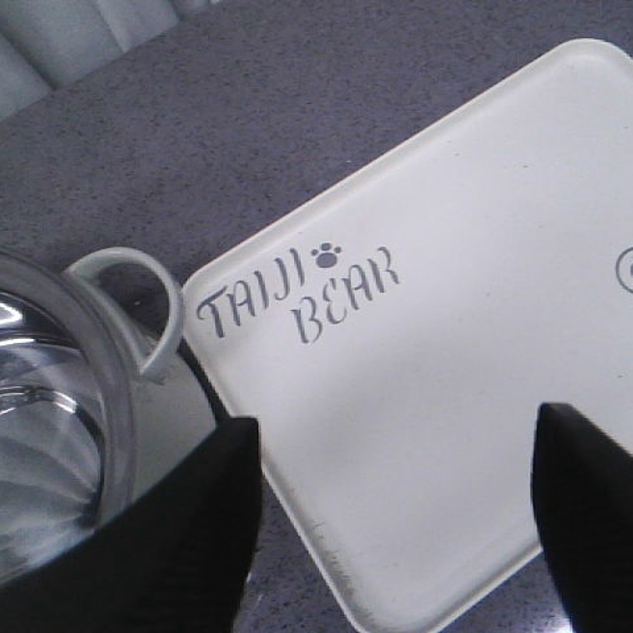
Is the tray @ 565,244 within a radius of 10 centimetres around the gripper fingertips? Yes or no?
no
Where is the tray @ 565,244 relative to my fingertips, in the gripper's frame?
right: 12.1 centimetres; down: 6.3 centimetres; forward: 31.8 centimetres
